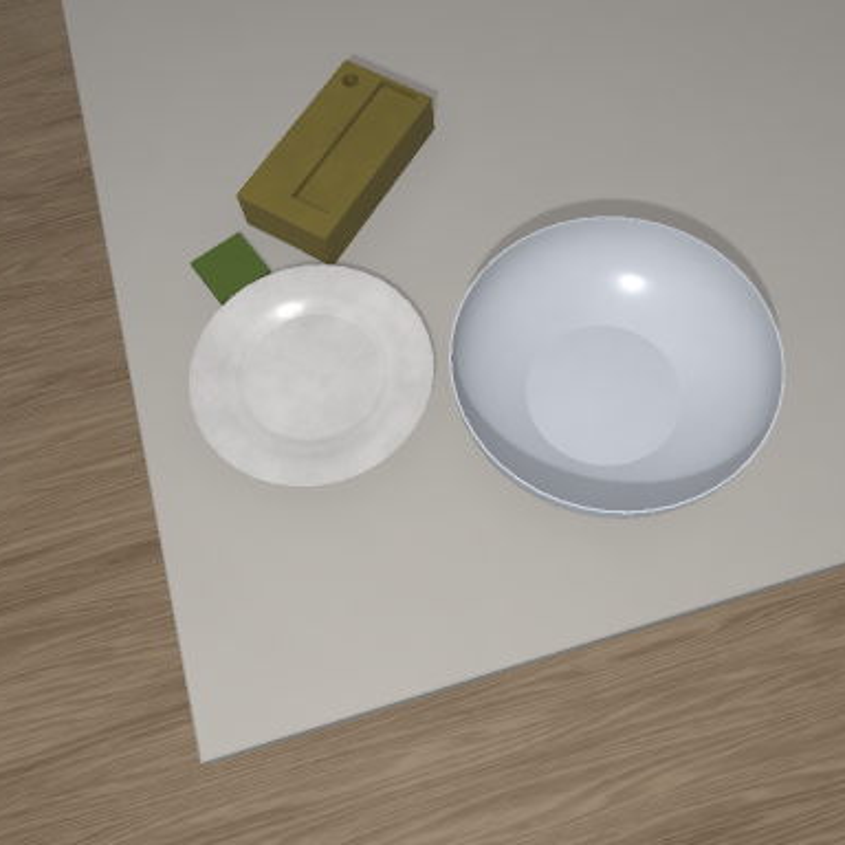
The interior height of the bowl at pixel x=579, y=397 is 2.8 inches.
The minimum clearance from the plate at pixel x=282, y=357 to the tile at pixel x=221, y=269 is 0.4 inches.
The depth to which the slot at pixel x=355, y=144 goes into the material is 0.3 inches.
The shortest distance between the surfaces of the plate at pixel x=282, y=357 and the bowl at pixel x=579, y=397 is 1.4 inches.
